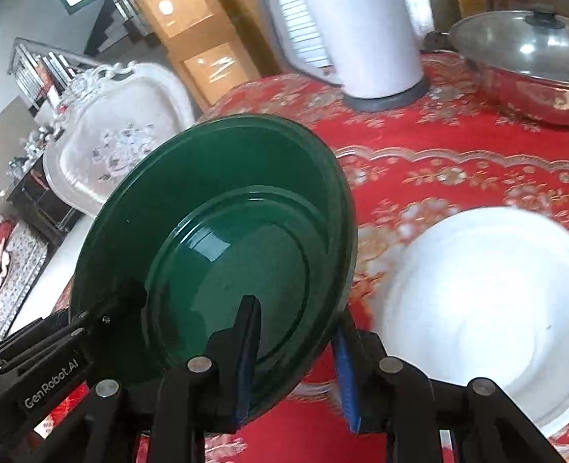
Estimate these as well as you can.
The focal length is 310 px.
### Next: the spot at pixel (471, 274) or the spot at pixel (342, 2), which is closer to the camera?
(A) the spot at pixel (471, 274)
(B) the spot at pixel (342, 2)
A

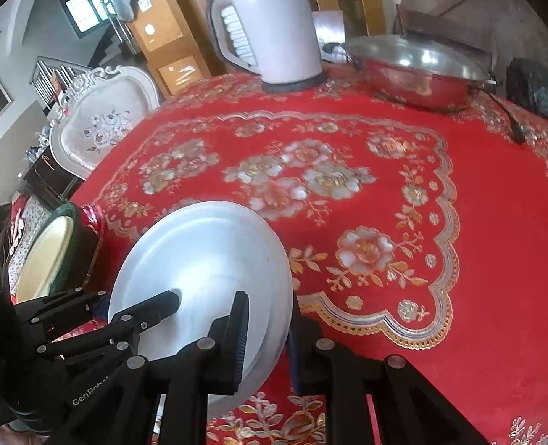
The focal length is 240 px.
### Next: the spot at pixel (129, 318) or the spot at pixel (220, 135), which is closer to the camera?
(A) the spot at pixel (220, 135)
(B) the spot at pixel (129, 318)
B

